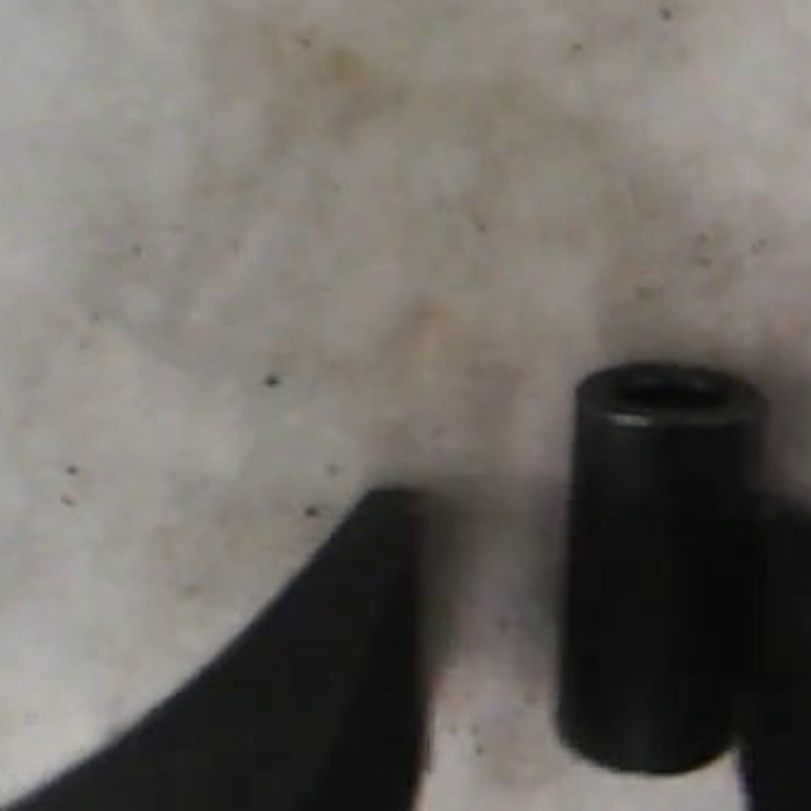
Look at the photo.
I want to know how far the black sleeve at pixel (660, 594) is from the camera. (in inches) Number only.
4.2

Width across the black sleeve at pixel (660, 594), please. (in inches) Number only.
0.7

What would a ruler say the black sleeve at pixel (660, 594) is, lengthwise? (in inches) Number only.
1.5

